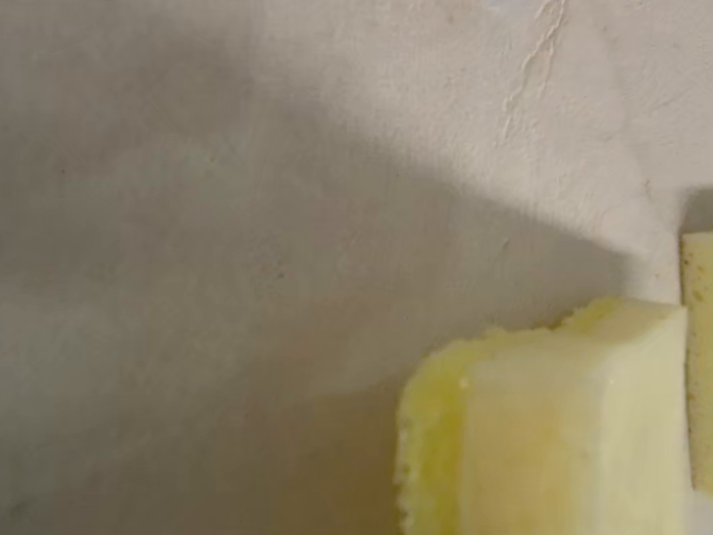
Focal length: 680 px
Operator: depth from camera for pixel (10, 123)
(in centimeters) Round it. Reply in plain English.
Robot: Pixel (10, 123) sits about 11cm away.
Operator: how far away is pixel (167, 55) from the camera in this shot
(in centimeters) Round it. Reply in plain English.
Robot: 12cm or so.
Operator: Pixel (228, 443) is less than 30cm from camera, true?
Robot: Yes
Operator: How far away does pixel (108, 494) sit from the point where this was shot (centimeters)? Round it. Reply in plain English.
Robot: About 12cm from the camera.
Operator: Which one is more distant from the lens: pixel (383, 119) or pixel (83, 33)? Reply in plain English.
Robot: The farther one is pixel (383, 119).
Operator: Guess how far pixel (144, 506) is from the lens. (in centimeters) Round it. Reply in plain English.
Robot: 12cm, roughly.
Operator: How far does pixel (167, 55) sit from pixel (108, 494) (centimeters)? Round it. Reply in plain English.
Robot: My estimate is 6cm.
